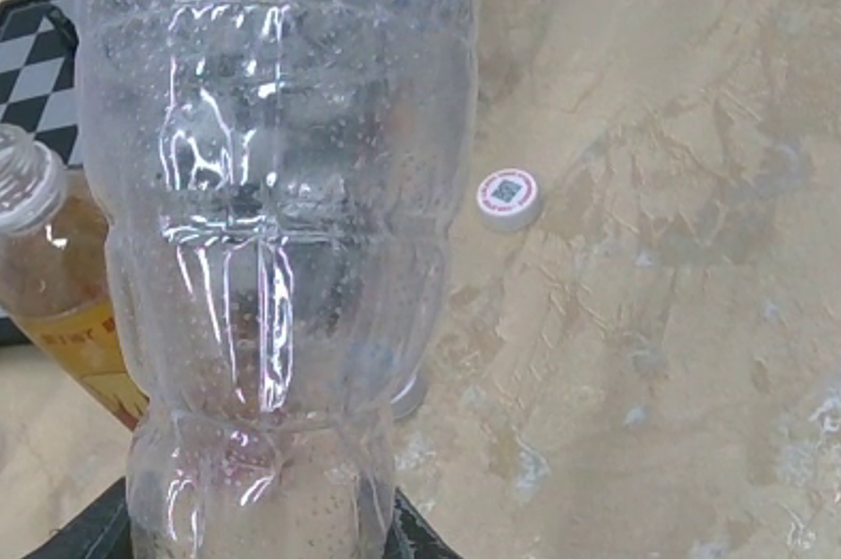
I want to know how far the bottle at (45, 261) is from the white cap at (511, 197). Roughly 227 millimeters in a straight line.
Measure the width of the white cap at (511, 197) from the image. Something like 28 millimeters.
